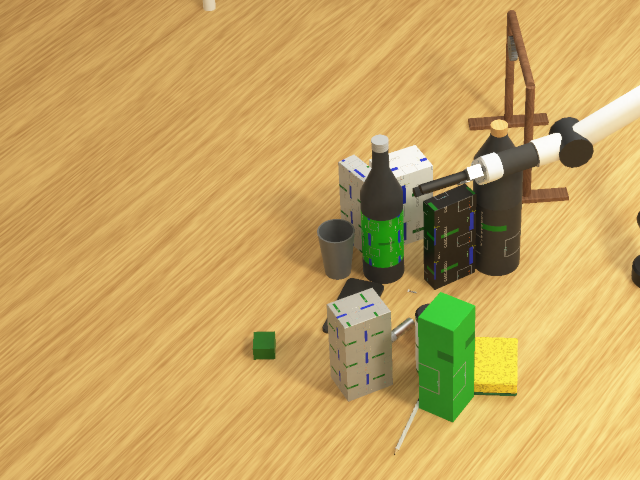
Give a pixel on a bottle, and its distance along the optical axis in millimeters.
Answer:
(498, 212), 3044 millimeters

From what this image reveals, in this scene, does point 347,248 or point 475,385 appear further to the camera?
point 347,248

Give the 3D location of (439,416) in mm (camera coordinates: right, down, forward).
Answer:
(200, 295, 2878)

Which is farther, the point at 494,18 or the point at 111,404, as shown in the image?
the point at 494,18

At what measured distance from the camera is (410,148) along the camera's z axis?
10.399 ft

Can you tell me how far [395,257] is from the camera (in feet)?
10.19

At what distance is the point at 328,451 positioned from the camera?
9.292 ft

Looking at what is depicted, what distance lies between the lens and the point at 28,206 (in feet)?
11.03

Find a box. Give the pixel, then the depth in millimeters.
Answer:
[360,344], 2845 millimeters

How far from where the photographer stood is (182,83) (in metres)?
3.65

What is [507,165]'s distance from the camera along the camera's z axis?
9.500ft

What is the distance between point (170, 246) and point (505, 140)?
0.69 m

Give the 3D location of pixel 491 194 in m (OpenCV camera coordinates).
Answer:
(0.301, -0.080, 3.021)

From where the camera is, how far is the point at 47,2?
392.5 cm

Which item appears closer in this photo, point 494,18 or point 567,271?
point 567,271

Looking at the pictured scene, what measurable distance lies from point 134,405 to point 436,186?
635mm

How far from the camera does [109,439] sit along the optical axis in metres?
2.88

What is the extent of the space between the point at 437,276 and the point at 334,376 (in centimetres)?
29.8

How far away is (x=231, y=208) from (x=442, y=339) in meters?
0.71
